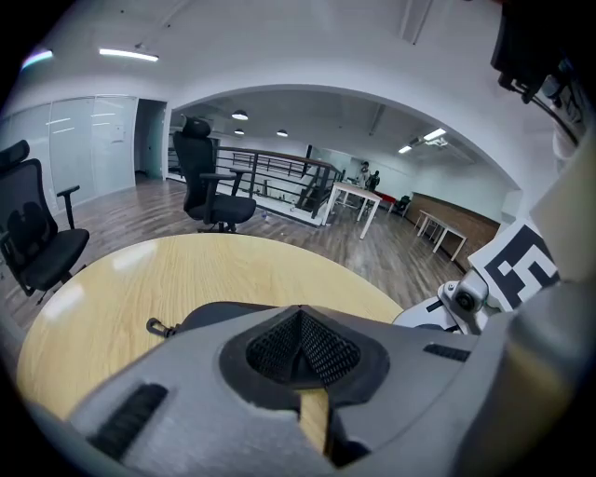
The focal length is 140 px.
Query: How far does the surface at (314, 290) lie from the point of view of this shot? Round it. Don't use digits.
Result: Twenty-one centimetres
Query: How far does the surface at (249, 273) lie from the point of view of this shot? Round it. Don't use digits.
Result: Twenty-one centimetres
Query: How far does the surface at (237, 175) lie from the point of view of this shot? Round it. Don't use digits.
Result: One hundred twenty-six centimetres
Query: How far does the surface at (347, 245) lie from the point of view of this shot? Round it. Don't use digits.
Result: Two hundred one centimetres
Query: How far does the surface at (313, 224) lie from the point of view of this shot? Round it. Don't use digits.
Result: Two hundred twenty-six centimetres
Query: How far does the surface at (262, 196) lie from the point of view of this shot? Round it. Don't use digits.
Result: Two hundred eighty-eight centimetres
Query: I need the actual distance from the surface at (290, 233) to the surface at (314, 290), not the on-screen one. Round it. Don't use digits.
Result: One hundred seventy-three centimetres
